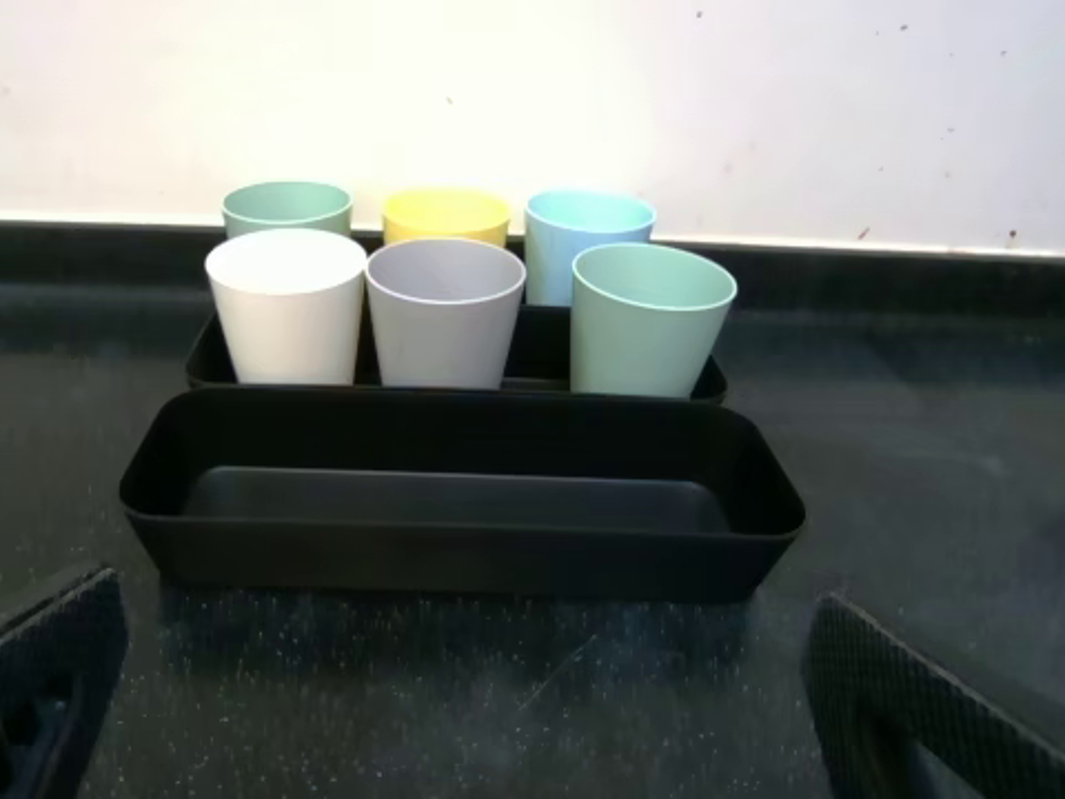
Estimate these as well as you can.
The picture puts the grey cup at (447, 280) at a depth of 0.37 m.
The true width of the grey cup at (447, 280) is 0.07 m.
The segment joining the black tray at (569, 496) and the grey cup at (447, 280) has a length of 0.12 m.
End to end, the black tray at (569, 496) spans about 0.26 m.
